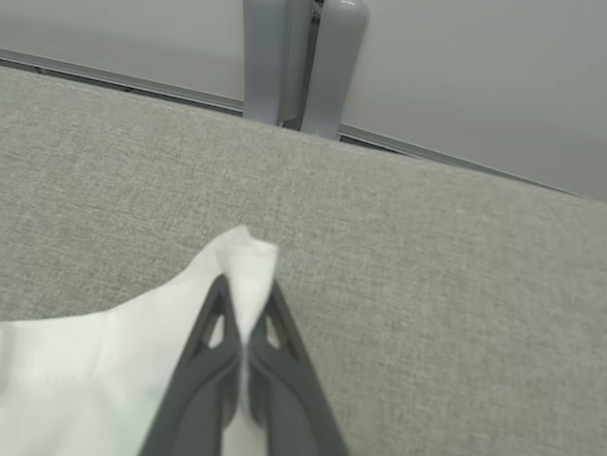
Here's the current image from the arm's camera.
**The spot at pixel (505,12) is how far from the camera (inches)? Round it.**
15in

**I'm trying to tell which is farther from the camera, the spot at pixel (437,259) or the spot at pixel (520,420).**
The spot at pixel (437,259)

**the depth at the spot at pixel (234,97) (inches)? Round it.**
22in

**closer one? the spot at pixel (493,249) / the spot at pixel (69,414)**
The spot at pixel (69,414)

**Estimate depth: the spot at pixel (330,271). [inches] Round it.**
6in

